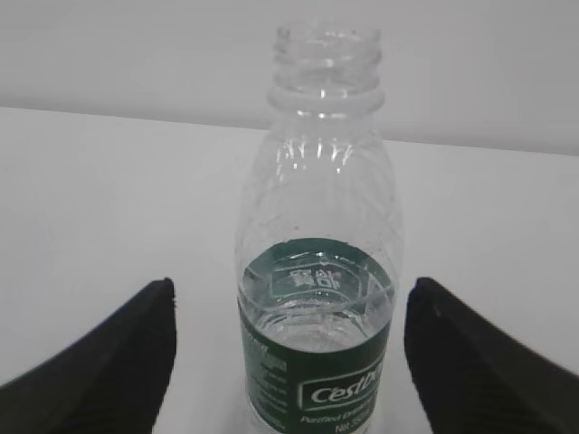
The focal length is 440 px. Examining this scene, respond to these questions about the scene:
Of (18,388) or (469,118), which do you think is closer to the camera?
(18,388)

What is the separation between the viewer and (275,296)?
0.476 ft

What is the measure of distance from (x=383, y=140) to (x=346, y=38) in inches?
4.15

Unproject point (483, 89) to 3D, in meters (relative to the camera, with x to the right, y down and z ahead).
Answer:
(0.180, -0.105, 0.420)

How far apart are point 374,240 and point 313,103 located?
199 millimetres

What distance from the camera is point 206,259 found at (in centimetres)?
30.3

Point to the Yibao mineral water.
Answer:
(317, 299)

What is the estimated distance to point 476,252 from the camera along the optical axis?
306 millimetres

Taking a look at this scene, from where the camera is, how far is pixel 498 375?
0.074 m

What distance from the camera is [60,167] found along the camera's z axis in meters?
0.407

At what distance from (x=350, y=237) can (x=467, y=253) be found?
0.262 feet

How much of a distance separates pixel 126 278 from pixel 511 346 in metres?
0.254

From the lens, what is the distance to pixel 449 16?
0.389 metres

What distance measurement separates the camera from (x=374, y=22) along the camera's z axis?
0.404 meters

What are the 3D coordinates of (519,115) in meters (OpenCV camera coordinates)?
(0.218, -0.082, 0.427)

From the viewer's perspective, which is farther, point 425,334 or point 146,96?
point 146,96

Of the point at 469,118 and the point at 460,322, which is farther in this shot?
the point at 469,118

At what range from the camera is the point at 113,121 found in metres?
0.491
